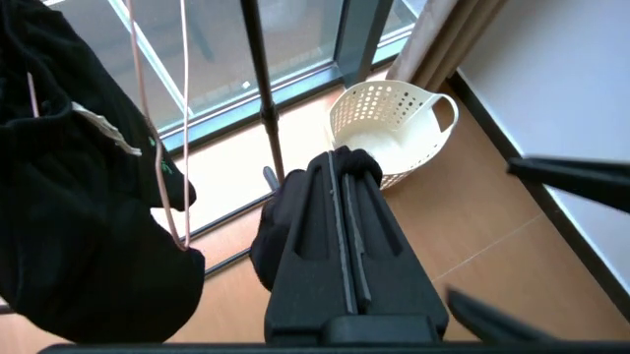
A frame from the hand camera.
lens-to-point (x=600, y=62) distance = 3.1 feet
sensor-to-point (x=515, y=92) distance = 4.1 feet
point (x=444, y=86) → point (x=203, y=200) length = 4.1 feet
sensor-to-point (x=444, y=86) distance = 5.2 feet
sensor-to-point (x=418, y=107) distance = 4.0 feet
